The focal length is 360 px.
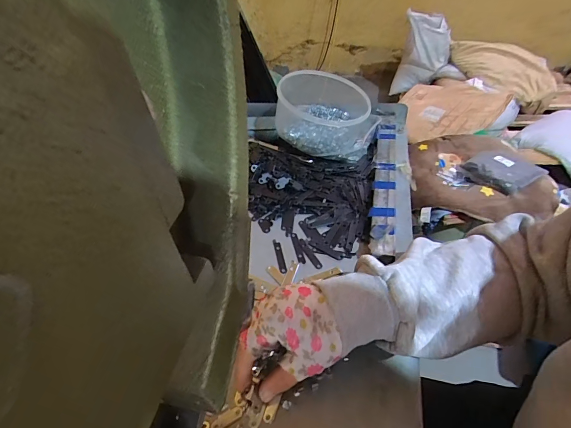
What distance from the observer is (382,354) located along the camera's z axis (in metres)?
0.34

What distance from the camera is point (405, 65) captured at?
220.1cm

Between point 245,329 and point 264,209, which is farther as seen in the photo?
point 264,209

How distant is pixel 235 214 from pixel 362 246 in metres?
0.32

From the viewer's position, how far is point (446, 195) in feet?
3.08

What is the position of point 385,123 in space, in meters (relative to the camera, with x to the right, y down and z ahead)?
(0.175, -0.160, 0.629)

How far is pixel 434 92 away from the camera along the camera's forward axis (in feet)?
6.55

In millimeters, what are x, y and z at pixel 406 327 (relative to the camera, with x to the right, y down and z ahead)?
(100, 94, 297)

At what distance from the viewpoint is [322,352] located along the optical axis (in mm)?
296

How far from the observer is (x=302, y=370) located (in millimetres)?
300

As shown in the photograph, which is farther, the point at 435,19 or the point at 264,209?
the point at 435,19

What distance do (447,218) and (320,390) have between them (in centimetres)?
73.2

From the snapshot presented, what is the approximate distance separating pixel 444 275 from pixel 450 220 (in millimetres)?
673

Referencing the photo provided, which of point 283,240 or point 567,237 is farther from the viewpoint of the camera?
point 283,240

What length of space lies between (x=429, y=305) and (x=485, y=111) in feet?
6.00

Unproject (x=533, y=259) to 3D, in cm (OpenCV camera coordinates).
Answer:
(22.0, 4.0, 31.7)

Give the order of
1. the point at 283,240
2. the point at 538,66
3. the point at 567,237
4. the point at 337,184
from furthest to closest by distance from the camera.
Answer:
1. the point at 538,66
2. the point at 337,184
3. the point at 283,240
4. the point at 567,237

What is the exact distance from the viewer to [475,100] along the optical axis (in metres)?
1.84

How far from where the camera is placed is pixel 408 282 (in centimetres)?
30.0

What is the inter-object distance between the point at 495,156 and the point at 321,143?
0.67 m

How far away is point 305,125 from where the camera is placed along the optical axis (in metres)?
0.59

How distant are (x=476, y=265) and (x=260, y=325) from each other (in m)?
0.20

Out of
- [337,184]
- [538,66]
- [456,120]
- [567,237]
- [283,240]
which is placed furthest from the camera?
[538,66]
